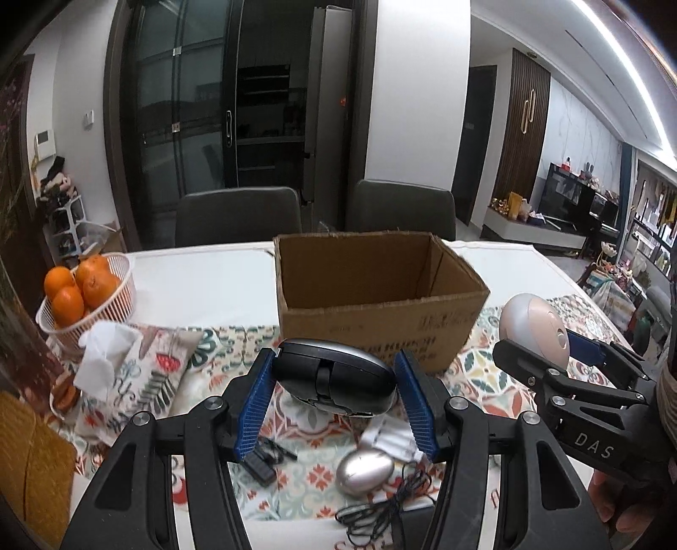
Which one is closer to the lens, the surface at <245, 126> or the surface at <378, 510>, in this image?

the surface at <378, 510>

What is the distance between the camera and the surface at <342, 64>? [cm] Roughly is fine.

110 cm

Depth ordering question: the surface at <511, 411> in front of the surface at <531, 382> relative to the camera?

no

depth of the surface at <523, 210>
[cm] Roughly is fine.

213 cm

